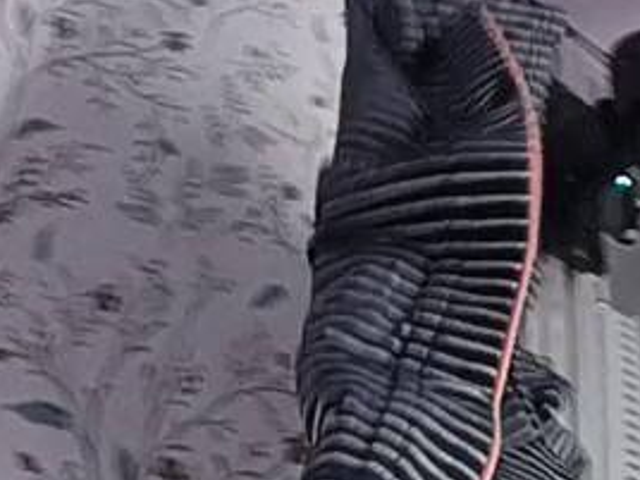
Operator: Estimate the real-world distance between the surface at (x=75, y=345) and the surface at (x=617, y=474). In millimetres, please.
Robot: 381 mm
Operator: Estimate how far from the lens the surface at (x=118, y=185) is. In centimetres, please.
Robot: 41.3 cm
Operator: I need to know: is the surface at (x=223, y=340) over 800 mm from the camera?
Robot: No
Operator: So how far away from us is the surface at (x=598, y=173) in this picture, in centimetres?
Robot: 63.0 cm
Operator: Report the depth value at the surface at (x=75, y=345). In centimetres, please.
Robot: 36.1 cm
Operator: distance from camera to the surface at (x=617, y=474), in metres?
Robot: 0.533 m
